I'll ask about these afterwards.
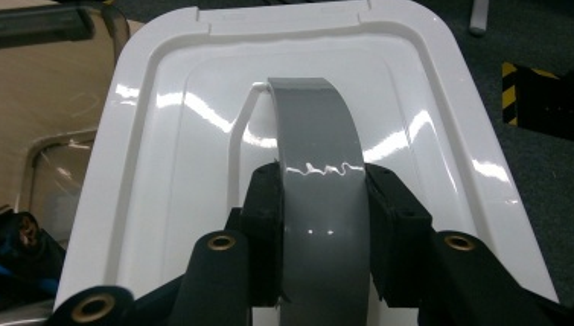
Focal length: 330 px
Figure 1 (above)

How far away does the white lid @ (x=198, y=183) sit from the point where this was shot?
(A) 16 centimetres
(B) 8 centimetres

(A) 16 centimetres

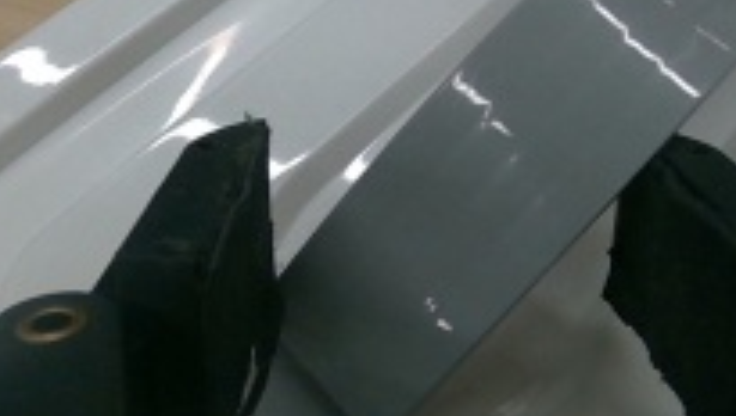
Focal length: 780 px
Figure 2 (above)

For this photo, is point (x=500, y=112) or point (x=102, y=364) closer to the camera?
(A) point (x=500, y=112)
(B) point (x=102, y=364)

(B) point (x=102, y=364)

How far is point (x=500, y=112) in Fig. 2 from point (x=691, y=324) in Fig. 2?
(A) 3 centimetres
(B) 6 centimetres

(A) 3 centimetres

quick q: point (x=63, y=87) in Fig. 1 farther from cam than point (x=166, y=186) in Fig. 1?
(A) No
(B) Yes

(B) Yes

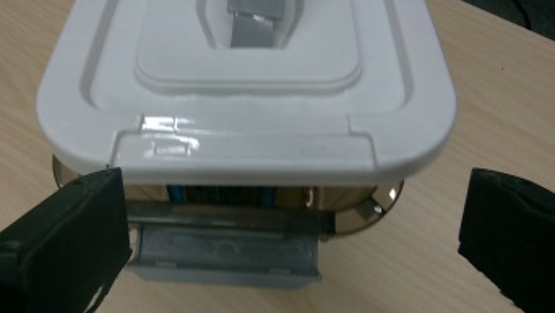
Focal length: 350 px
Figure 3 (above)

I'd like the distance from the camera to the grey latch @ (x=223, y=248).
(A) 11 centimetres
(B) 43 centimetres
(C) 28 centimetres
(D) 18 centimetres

(D) 18 centimetres

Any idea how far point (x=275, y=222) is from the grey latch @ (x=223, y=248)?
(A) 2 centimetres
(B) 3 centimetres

(B) 3 centimetres

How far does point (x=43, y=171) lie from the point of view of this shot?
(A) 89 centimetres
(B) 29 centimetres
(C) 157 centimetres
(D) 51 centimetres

(B) 29 centimetres

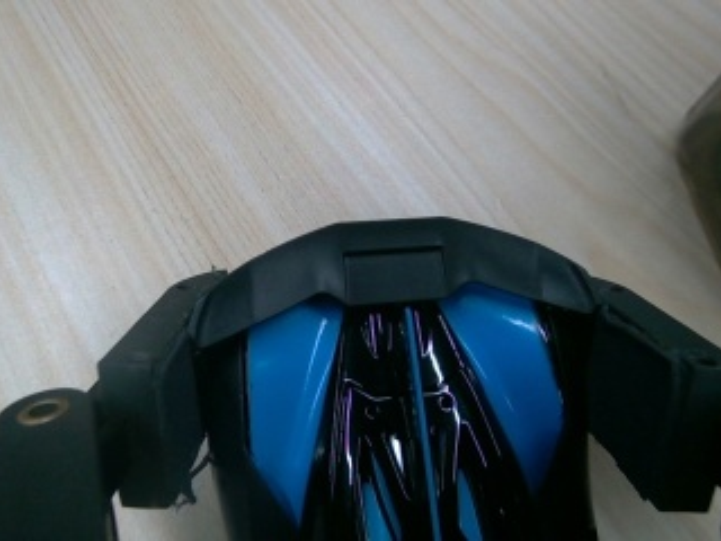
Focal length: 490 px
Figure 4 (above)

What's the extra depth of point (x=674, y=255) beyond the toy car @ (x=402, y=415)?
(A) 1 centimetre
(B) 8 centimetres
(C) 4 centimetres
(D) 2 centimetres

(B) 8 centimetres

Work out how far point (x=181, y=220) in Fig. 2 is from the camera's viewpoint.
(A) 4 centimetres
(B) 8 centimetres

(B) 8 centimetres

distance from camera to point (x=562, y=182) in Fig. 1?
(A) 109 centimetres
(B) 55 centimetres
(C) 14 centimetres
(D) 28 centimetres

(A) 109 centimetres

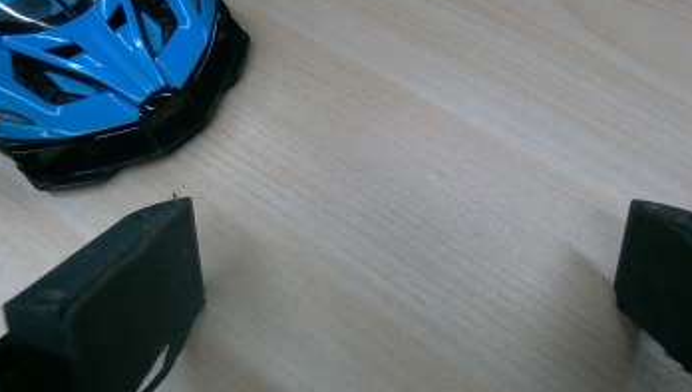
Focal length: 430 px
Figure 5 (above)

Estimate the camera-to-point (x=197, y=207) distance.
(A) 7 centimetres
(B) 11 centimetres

(B) 11 centimetres

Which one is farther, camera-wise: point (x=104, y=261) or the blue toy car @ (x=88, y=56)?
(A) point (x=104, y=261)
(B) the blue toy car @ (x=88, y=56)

(B) the blue toy car @ (x=88, y=56)

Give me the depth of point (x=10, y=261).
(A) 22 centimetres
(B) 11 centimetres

(B) 11 centimetres

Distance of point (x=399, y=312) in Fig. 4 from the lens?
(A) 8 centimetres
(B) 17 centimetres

(A) 8 centimetres

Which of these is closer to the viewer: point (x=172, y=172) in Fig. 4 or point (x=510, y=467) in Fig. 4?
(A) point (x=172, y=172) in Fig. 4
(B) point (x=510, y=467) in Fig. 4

(B) point (x=510, y=467) in Fig. 4

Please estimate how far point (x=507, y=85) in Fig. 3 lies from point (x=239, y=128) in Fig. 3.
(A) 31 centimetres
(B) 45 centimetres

(A) 31 centimetres

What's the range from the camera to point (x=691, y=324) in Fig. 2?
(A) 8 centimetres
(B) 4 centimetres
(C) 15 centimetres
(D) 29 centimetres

(A) 8 centimetres

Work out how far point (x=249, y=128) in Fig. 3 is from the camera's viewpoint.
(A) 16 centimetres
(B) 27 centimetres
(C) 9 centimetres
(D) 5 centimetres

(A) 16 centimetres

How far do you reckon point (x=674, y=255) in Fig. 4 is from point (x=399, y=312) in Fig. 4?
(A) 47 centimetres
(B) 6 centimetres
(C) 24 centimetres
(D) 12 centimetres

(D) 12 centimetres

